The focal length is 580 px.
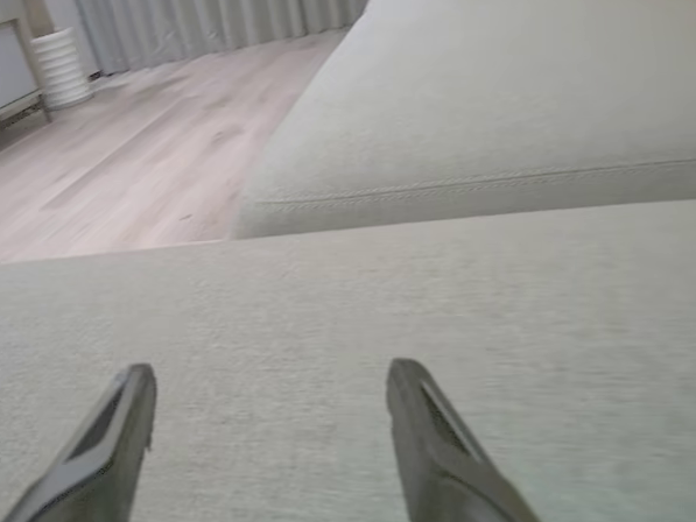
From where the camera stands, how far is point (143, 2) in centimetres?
362.2

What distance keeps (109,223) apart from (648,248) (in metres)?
1.427

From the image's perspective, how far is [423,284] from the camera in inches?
10.21

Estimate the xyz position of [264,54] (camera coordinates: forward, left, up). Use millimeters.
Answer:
(3297, 473, 1135)

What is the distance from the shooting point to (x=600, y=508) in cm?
15.0

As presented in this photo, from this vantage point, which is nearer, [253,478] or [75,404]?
[253,478]

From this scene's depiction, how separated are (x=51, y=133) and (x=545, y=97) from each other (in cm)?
260.4

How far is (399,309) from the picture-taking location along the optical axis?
0.798ft

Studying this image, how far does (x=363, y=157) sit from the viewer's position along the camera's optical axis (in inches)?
20.59

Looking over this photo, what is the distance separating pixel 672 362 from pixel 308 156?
0.401 meters

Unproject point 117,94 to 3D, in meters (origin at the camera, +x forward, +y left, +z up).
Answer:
(3.133, 1.265, 0.914)

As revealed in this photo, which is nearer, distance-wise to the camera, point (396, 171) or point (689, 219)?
point (689, 219)

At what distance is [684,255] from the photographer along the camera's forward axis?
0.840 feet

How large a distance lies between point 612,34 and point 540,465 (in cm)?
60.9

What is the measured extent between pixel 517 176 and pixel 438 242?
0.208 m

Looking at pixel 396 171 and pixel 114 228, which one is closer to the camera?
pixel 396 171

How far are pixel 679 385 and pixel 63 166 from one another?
2.238 metres

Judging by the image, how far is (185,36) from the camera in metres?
3.689

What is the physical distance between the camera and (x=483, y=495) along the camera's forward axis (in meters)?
0.076

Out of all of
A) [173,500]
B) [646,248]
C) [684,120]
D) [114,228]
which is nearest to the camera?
[173,500]

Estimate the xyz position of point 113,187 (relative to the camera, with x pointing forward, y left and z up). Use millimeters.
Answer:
(1732, 722, 232)

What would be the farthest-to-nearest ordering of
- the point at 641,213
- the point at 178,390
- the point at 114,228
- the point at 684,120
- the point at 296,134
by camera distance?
the point at 114,228, the point at 296,134, the point at 684,120, the point at 641,213, the point at 178,390

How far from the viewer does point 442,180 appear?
49.2 cm
